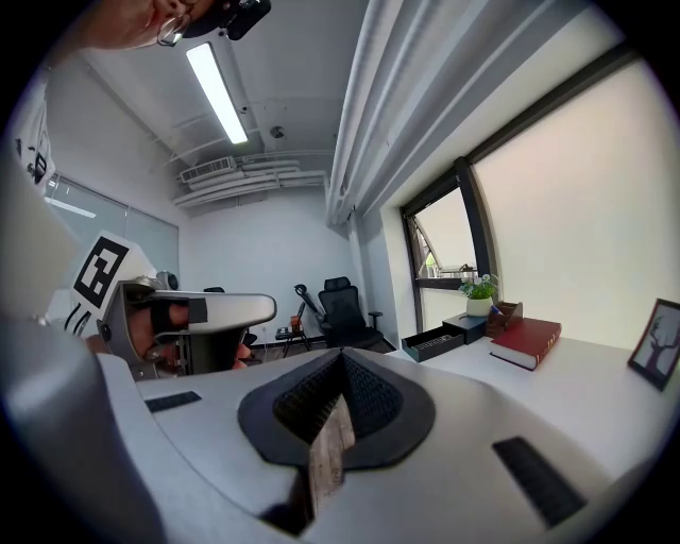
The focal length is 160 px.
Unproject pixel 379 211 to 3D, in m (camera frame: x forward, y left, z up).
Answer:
(1.756, -0.425, 0.679)

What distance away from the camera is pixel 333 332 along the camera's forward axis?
1780mm

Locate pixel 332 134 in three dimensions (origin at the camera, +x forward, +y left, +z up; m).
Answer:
(2.040, 0.164, 2.111)

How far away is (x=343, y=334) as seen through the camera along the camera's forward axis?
1724mm

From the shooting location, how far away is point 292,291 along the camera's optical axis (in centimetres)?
251.0

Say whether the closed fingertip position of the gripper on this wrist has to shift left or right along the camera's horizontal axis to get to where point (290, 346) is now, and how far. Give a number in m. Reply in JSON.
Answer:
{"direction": "left", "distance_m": 0.845}

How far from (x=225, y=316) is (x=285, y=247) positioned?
2.615 meters

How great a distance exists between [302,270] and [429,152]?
2.246 metres

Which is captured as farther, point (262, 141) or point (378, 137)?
point (262, 141)

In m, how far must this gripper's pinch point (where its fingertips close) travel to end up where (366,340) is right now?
1.509

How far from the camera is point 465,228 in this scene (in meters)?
1.096

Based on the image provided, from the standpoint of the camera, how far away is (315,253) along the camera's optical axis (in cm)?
260.9

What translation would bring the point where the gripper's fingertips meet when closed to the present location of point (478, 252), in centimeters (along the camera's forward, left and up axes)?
(77.0, -90.7, 17.8)

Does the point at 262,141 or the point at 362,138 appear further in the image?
the point at 262,141

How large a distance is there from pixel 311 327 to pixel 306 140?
10.023 feet

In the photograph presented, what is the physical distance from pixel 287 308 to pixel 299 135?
2726mm

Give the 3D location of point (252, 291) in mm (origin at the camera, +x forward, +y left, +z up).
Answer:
(2415, 1472, -334)

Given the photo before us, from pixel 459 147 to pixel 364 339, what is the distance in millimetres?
1715

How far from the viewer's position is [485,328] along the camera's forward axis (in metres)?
0.517

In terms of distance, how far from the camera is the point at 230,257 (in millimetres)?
2390

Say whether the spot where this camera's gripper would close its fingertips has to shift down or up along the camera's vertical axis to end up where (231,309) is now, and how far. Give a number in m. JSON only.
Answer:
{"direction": "up", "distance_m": 0.022}

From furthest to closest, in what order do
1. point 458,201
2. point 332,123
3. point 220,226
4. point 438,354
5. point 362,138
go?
point 220,226 → point 332,123 → point 362,138 → point 458,201 → point 438,354

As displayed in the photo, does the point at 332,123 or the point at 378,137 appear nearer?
the point at 378,137

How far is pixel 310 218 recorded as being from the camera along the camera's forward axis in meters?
2.639

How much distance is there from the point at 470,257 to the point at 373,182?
1202 millimetres

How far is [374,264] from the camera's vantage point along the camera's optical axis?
2.193 meters

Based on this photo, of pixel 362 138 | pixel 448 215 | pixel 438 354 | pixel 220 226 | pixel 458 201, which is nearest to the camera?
pixel 438 354
